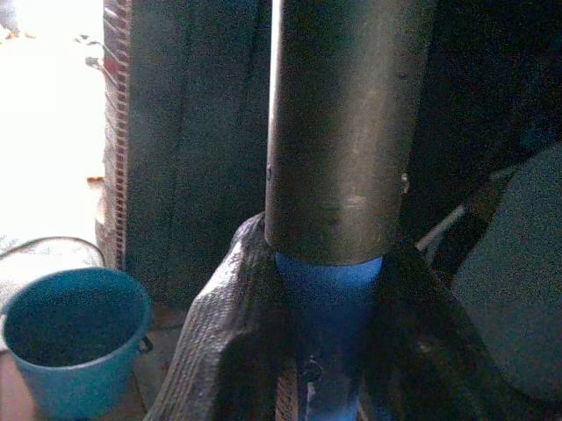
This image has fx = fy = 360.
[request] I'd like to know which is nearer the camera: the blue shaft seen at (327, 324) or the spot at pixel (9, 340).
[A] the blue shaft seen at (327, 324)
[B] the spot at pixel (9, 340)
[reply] A
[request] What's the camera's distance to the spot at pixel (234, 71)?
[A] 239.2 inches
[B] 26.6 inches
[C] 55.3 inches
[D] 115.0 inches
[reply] B
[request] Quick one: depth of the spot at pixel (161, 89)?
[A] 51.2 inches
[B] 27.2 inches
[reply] B
